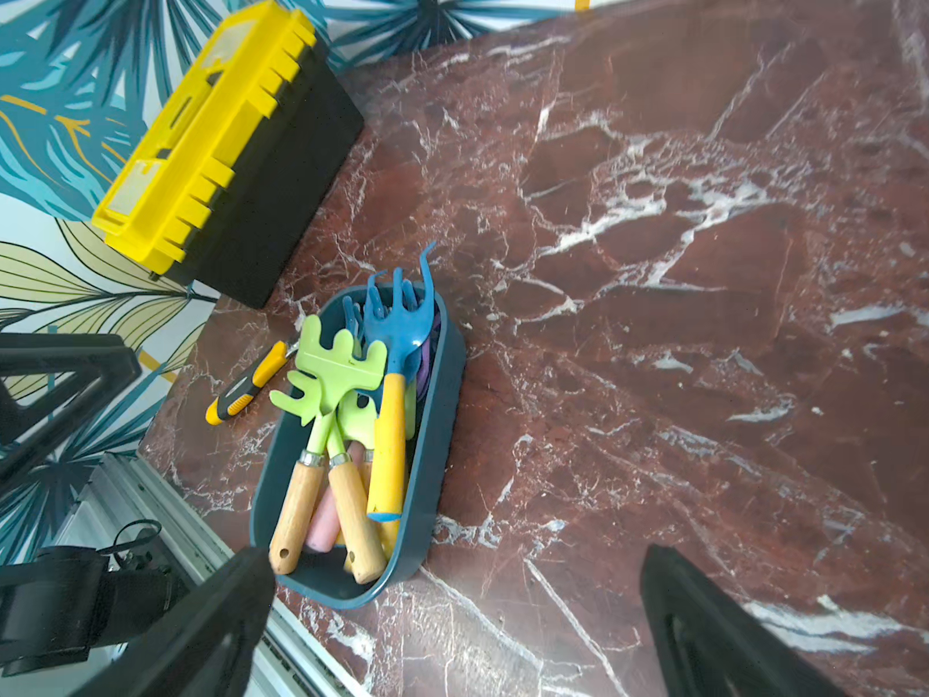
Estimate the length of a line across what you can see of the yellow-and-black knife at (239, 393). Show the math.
Actual span ≈ 13.5 cm
Edges: (209, 423), (288, 348)
Span in the image = sqrt((288 - 209)^2 + (423 - 348)^2) = 109 px
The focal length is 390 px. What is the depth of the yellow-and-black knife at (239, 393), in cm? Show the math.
Distance from the camera = focal length * actual span / span in the image = 390 * 13.5 / 109 = 48.3 cm
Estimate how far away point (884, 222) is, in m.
0.265
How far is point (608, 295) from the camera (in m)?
0.337
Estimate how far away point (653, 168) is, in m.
0.360
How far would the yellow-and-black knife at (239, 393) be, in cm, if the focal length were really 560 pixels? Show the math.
Distance from the camera = focal length * actual span / span in the image = 560 * 13.5 / 109 = 69.4 cm
